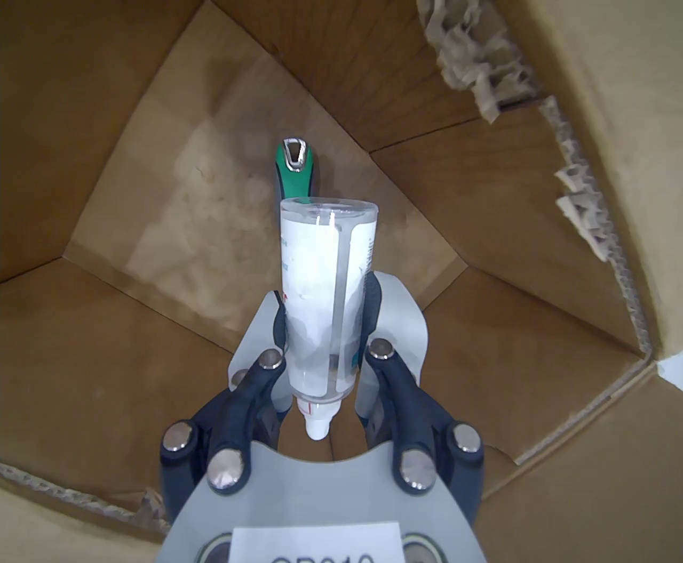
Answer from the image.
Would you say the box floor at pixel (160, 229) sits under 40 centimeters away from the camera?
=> yes
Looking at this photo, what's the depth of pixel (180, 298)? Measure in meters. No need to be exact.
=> 0.22 meters
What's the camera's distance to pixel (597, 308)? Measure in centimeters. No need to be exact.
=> 12 centimeters
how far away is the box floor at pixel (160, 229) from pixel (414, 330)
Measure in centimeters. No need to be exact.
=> 20 centimeters
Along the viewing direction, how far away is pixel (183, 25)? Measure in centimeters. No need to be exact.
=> 14 centimeters
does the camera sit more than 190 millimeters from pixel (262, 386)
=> no
